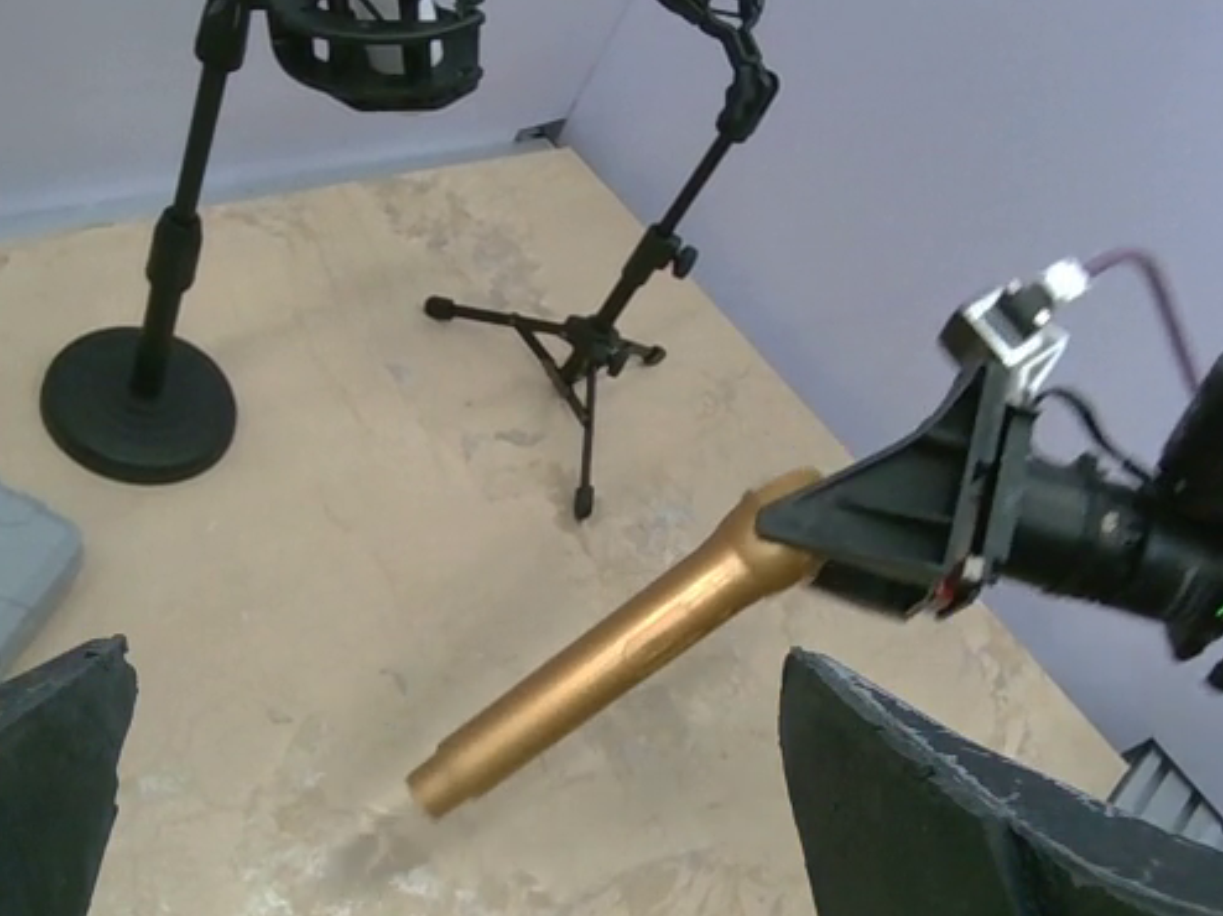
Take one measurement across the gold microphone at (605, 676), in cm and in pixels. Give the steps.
Real span ≈ 19.3 cm
Opposite edges: (433, 816), (770, 543)
Span in pixels = sqrt((770 - 433)^2 + (816 - 543)^2) = 434 px
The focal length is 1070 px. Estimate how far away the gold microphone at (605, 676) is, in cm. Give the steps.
Depth = focal length * real span / span in pixels = 1070 * 19.3 / 434 = 47.6 cm
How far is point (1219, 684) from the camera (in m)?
0.435
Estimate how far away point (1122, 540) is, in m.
0.445
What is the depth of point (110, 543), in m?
0.567
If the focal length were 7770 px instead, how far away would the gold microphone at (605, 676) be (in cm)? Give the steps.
Depth = focal length * real span / span in pixels = 7770 * 19.3 / 434 = 345.5 cm
